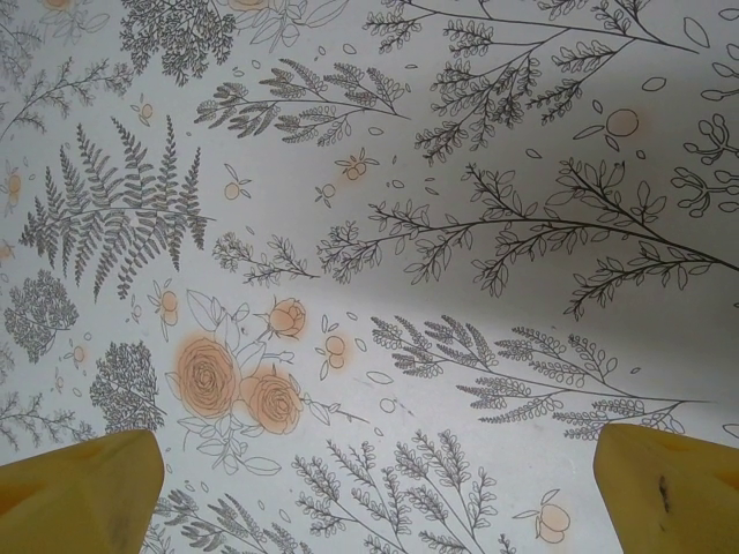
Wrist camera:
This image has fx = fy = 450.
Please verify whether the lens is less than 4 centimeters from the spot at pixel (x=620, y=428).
No
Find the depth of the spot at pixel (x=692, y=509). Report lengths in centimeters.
Around 6.7 centimeters
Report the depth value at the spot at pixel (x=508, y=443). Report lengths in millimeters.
Around 158 millimeters
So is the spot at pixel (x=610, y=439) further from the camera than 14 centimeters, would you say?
No
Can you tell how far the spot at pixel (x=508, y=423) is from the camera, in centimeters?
Around 15.8 centimeters
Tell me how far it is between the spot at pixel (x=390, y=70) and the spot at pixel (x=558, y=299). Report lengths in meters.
Around 0.107 meters
